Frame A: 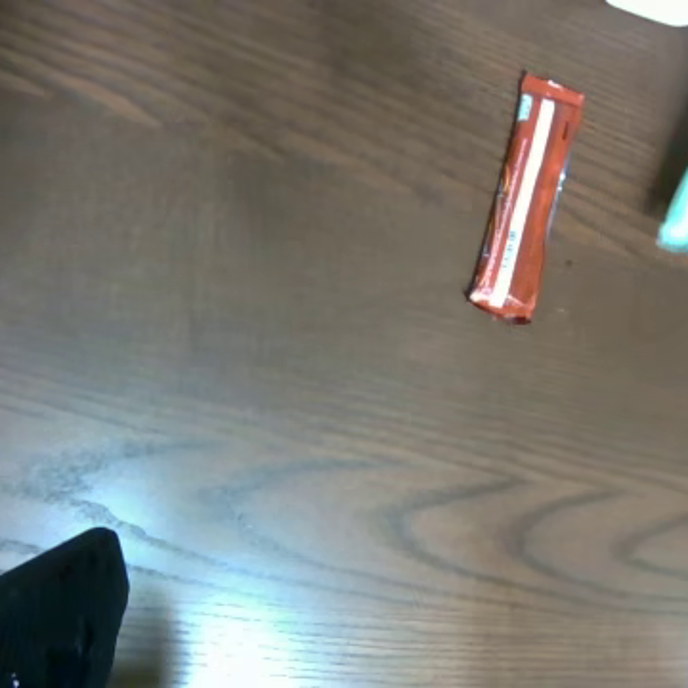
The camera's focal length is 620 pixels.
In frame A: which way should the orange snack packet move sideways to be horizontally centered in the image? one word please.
left
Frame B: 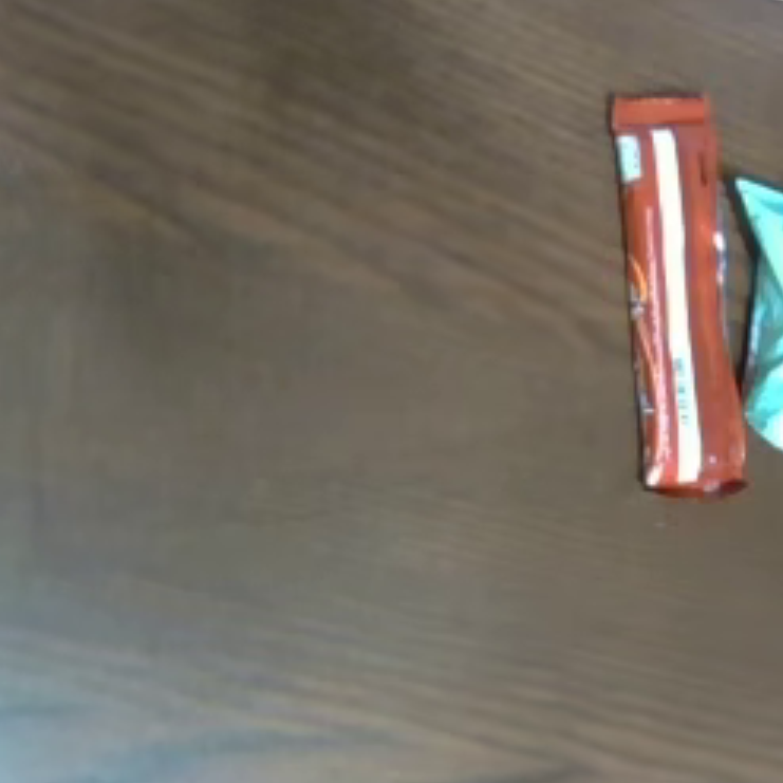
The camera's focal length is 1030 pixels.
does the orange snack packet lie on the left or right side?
right
